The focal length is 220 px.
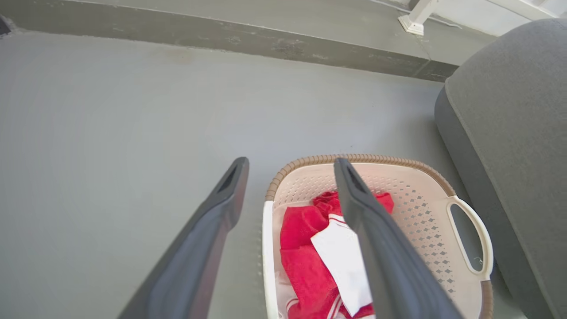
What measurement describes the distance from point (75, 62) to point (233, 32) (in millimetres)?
311

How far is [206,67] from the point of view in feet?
1.53

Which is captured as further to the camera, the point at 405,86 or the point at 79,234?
the point at 405,86

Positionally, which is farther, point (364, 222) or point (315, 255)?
point (315, 255)

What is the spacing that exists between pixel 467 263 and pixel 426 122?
0.39m

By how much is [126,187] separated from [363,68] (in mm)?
604

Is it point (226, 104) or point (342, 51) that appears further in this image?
point (342, 51)

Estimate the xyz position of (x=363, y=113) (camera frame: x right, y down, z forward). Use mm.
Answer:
(197, -94, 524)

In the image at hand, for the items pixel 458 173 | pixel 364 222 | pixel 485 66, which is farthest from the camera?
pixel 458 173

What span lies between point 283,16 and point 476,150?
49.7 cm

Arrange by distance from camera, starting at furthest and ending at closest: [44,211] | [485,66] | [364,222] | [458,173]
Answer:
[458,173] > [485,66] > [44,211] > [364,222]

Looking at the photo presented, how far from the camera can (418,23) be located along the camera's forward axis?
0.63m

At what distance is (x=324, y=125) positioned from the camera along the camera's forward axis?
478 millimetres

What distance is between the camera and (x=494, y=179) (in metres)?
0.38

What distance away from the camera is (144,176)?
1.123ft

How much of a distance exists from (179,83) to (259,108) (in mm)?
168

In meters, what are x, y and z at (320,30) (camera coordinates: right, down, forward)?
(0.091, -0.289, 0.509)

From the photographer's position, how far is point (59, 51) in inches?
15.61

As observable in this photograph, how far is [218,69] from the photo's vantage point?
1.553 ft

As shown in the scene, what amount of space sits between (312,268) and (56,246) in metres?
0.34

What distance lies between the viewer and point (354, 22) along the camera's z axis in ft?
1.85

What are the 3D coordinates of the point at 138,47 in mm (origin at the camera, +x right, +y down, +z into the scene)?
(-303, -221, 446)

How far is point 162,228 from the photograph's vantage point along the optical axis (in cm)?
31.7
